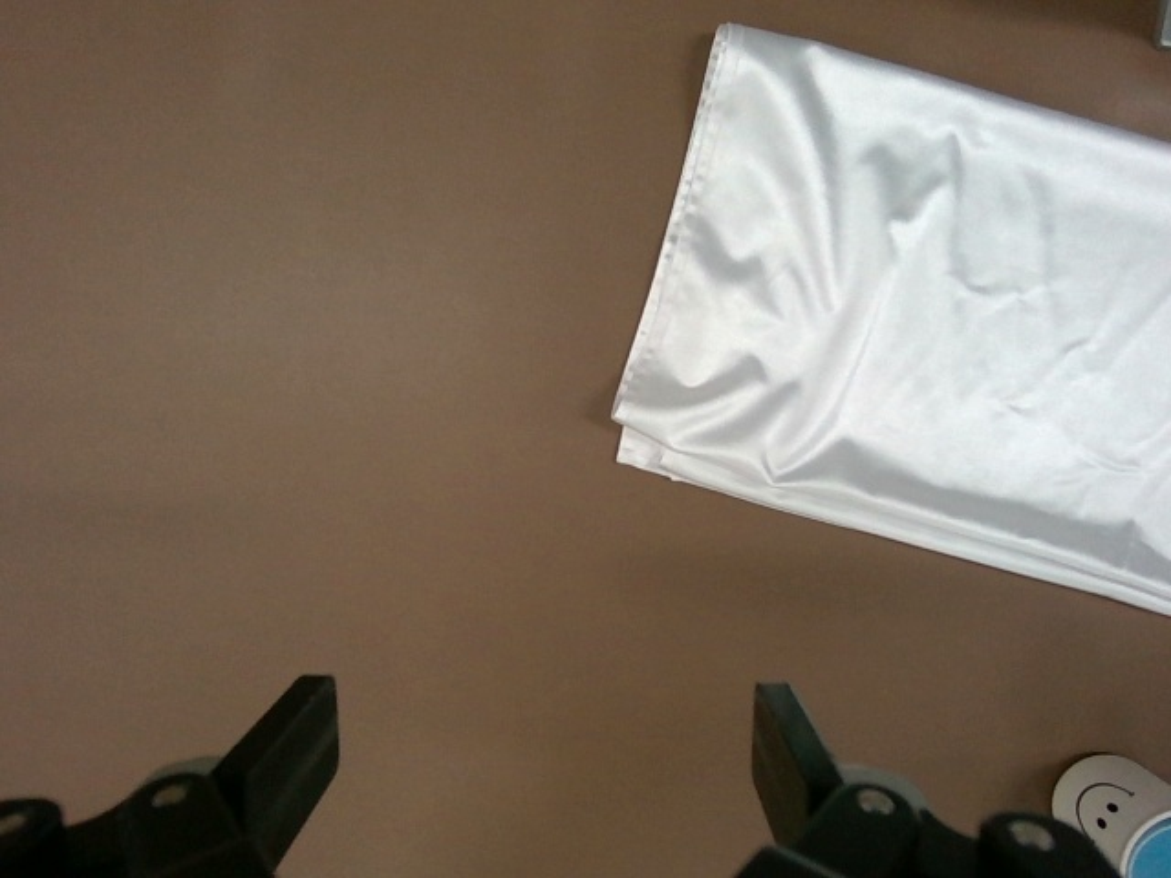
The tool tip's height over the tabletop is 40.4 centimetres.
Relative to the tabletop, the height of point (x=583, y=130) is 0.0 centimetres.
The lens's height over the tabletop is 56.3 centimetres.
